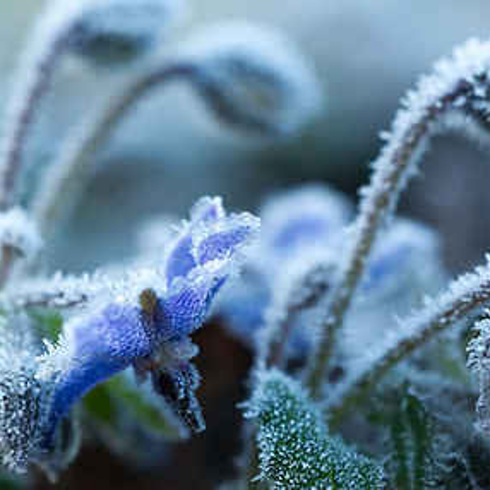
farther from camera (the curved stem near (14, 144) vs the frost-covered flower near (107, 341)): The curved stem
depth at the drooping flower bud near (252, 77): 0.19m
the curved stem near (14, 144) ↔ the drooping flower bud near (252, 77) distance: 0.03m
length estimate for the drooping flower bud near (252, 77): 0.02m
